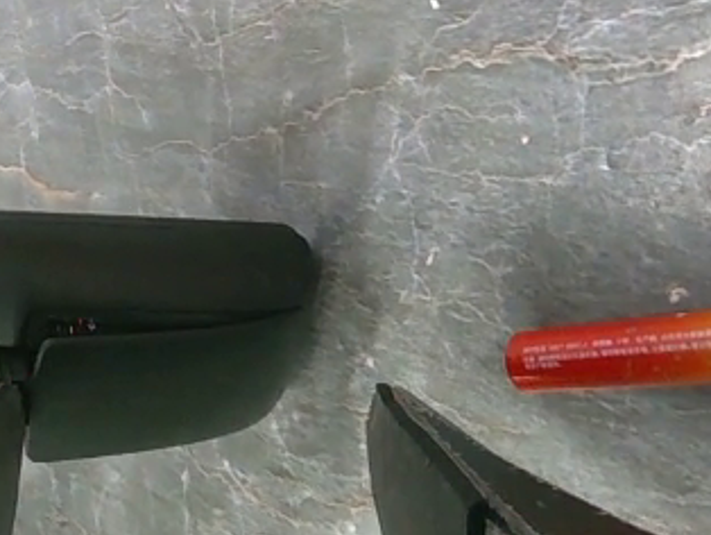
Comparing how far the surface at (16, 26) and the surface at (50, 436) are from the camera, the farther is the surface at (16, 26).
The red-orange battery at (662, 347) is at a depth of 134mm.
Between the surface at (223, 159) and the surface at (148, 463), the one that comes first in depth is the surface at (223, 159).
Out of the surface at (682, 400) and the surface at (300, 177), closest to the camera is the surface at (682, 400).
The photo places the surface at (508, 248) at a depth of 158mm.
